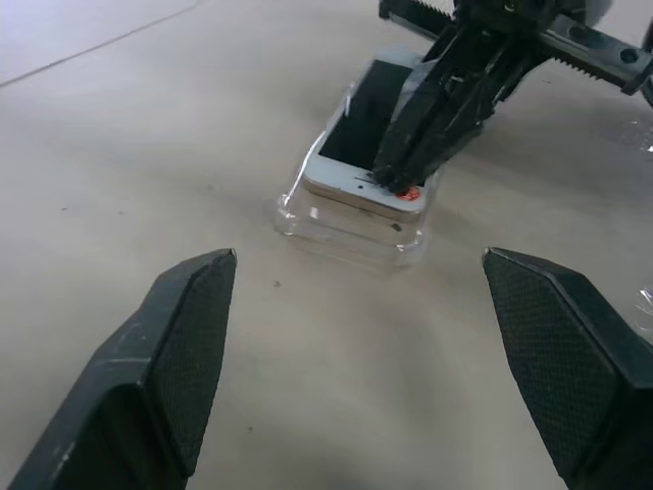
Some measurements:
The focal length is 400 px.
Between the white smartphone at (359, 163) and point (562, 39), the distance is 87 mm.
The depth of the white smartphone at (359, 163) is 180 mm.
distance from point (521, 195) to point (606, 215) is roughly 37 mm
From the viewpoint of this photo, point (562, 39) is 142 mm away.
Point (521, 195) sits 175 mm from the camera.
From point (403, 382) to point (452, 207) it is 79 mm.
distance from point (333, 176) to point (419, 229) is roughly 44 mm
